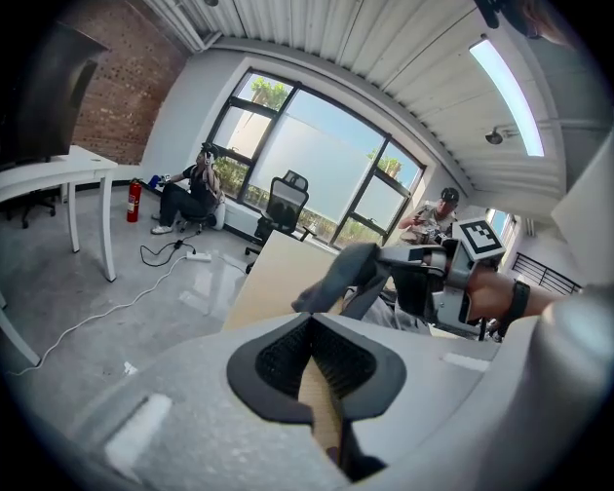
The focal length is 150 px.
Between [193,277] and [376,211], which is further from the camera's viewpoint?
[376,211]

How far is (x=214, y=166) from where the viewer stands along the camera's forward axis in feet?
6.411

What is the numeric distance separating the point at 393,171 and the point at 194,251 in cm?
299.6

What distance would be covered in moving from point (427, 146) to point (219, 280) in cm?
329.9

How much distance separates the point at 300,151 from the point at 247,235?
4.867ft

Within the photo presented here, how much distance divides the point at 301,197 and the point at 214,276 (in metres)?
1.284

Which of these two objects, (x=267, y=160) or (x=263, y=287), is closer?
(x=263, y=287)

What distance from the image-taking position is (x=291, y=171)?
1.565m

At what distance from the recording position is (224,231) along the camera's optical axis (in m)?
1.922

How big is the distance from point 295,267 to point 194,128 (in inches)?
99.70

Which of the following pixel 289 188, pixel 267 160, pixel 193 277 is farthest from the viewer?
pixel 267 160

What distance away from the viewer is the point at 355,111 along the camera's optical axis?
173.2cm

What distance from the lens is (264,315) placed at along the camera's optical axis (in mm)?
232

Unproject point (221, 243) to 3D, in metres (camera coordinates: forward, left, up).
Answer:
(1.661, 1.047, 0.026)

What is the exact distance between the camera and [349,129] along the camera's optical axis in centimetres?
187.6

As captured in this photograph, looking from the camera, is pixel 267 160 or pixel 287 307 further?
pixel 267 160

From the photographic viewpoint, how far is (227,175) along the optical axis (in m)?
2.027

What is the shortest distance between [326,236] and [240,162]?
1.831 meters

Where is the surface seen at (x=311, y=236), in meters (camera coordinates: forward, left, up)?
(2.394, -0.072, 0.153)

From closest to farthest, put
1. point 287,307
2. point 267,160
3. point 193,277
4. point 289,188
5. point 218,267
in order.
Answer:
point 287,307 → point 193,277 → point 218,267 → point 289,188 → point 267,160

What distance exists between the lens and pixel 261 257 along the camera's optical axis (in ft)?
1.302

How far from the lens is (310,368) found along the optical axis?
17.8 centimetres

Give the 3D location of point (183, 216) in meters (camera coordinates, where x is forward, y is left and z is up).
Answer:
(1.379, 1.413, 0.321)
